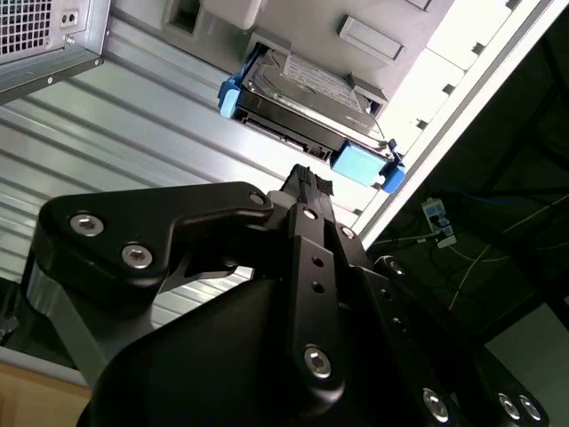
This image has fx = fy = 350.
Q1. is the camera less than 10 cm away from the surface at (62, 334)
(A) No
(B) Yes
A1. B

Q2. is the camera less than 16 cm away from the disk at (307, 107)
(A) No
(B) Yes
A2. A

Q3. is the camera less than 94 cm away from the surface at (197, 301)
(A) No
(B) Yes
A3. B

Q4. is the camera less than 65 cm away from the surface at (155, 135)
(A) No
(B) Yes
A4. B

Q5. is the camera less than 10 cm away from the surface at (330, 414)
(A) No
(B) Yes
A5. B

